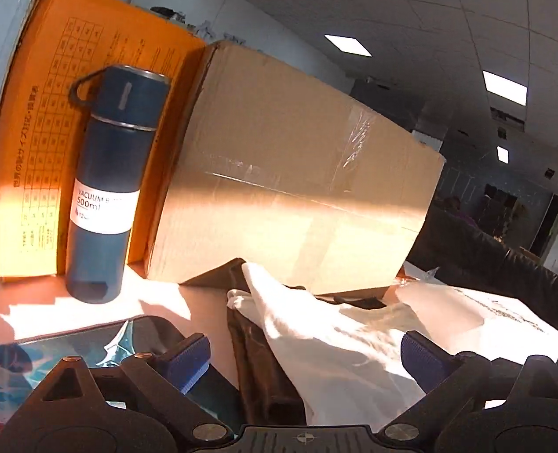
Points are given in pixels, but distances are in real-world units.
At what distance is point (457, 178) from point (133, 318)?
5885 millimetres

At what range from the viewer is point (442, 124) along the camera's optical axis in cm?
503.2

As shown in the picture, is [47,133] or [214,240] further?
[214,240]

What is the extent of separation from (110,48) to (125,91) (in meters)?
0.076

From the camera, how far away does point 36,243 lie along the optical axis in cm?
26.0

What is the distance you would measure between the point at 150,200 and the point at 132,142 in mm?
106

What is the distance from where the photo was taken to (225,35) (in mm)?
3758

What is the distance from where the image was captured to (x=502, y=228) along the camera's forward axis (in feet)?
15.048

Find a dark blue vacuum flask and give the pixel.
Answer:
[108, 183]

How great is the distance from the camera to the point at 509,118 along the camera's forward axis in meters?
3.522

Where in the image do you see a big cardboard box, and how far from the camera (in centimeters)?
[297, 191], 38.8 centimeters

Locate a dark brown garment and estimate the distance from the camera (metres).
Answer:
(258, 376), 0.225 metres

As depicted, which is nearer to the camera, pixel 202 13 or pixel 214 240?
pixel 214 240

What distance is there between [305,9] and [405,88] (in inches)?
87.64

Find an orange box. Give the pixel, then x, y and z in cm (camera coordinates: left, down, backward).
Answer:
(47,130), at (20.8, -9.0, -23.2)

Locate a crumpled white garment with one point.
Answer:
[341, 349]

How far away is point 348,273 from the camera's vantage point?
484 millimetres

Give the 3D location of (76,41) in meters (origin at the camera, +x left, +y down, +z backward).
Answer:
(0.181, -0.166, -0.216)

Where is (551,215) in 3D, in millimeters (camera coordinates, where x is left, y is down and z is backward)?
(-4461, -297, -4079)

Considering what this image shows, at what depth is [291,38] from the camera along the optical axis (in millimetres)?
4390

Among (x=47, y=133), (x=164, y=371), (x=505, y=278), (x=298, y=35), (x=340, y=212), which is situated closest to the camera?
(x=164, y=371)

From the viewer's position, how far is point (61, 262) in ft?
0.949
